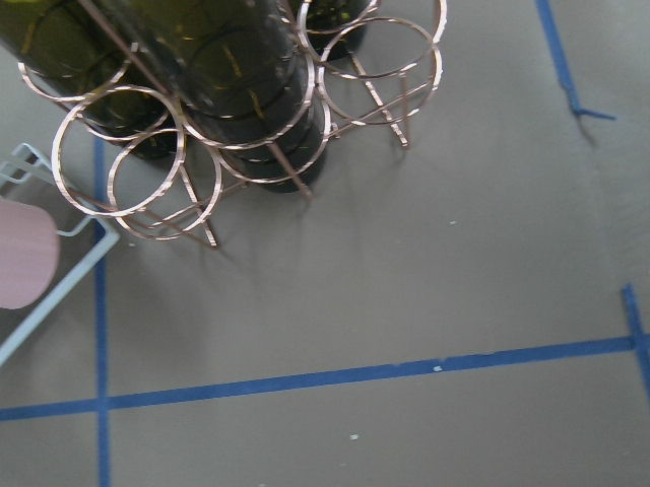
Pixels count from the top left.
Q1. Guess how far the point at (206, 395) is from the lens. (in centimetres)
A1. roughly 36.7 centimetres

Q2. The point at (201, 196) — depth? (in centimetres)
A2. roughly 38.9 centimetres

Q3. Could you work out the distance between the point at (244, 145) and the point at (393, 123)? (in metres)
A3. roughly 0.132 metres

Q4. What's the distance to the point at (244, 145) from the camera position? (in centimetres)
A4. roughly 29.8 centimetres

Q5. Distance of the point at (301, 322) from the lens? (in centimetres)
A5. roughly 36.3 centimetres

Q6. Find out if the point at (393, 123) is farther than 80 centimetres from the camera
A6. no

